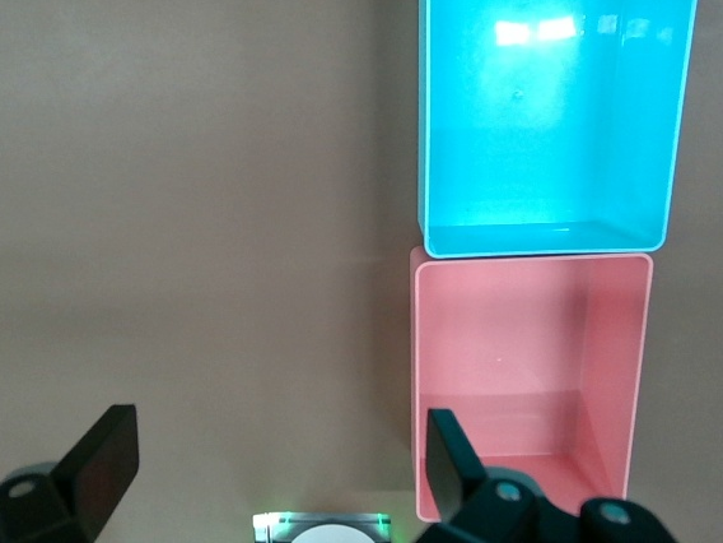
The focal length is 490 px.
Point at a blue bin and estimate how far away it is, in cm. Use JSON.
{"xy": [558, 32], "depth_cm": 53.6}
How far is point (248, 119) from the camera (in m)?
0.566
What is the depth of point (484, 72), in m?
0.549
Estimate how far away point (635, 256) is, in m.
0.512
